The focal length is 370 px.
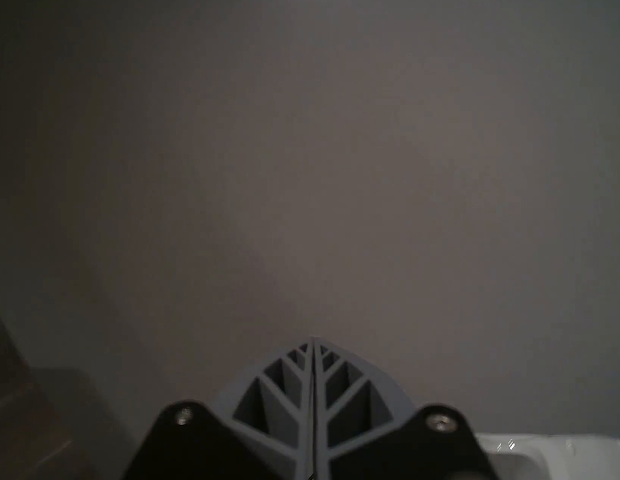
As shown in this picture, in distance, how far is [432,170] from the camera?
18.86 inches

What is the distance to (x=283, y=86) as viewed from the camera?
51.5 centimetres

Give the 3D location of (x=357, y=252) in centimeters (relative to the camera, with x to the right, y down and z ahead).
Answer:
(7.0, 1.8, 52.6)

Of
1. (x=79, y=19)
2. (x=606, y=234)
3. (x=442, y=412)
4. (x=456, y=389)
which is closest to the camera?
(x=442, y=412)

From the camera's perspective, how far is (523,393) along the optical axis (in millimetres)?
481

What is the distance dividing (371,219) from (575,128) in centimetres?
28.6

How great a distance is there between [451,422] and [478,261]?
44.7 centimetres

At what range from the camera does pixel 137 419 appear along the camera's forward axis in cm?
56.1

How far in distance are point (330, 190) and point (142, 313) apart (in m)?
0.421

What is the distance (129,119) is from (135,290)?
302 millimetres

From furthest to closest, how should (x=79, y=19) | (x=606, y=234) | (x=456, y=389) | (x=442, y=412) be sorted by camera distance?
(x=79, y=19), (x=456, y=389), (x=606, y=234), (x=442, y=412)

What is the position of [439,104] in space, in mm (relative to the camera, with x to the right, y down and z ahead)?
(169, -176, 464)

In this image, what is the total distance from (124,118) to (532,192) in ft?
2.071

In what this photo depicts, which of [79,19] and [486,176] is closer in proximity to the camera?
[486,176]

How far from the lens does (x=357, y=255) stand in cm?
52.6

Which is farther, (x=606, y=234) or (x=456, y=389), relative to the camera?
(x=456, y=389)

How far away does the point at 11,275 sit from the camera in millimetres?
547

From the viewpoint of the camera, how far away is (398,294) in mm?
518

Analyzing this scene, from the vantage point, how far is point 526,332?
469mm

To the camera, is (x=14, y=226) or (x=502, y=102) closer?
(x=502, y=102)

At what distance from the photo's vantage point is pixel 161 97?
570 millimetres

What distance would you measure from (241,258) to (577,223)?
47.8cm

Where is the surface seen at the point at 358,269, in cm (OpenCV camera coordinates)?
(7.1, 4.3, 53.0)
